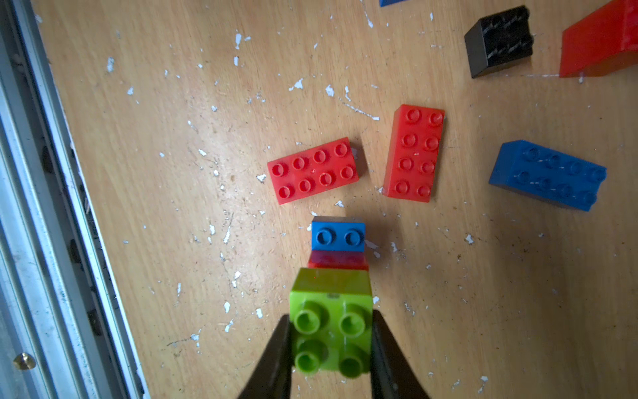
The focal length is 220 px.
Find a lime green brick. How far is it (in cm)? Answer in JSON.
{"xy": [331, 294], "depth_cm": 8.0}
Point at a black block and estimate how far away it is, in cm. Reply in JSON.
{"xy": [499, 40], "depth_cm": 15.3}
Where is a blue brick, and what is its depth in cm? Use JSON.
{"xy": [535, 171], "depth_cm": 15.9}
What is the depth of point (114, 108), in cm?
18.9
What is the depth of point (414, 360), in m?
0.20
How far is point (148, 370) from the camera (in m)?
0.21
